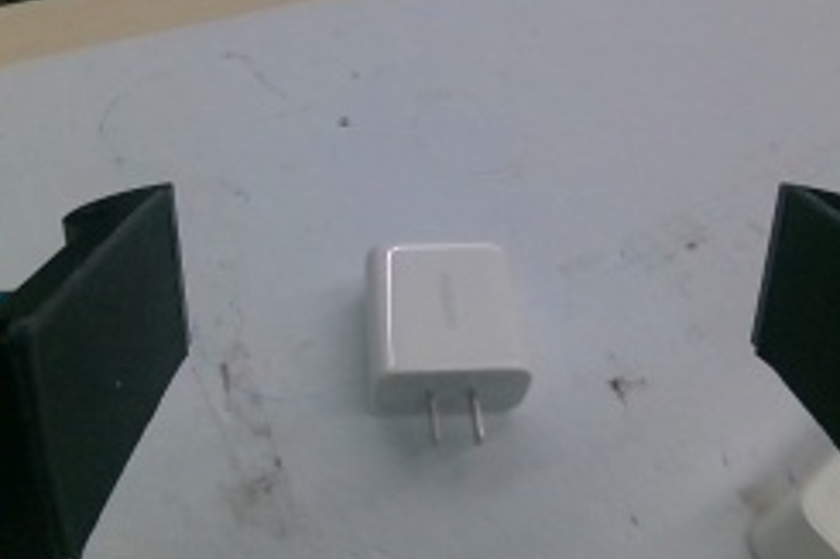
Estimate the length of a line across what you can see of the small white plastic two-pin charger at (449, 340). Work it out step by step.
Real span ≈ 5.0 cm
Opposite edges: (449, 245), (449, 402)
Apparent span = 402 - 245 = 157 px
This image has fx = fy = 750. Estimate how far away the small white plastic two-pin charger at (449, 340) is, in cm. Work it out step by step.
Distance from the camera = focal length · real span / apparent span = 750 · 5.0 / 157 = 23.9 cm
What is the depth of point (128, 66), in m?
0.331
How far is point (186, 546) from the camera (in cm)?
20.0
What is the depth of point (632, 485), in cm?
22.2
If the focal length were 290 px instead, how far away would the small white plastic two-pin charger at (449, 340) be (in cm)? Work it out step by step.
Distance from the camera = focal length · real span / apparent span = 290 · 5.0 / 157 = 9.2 cm
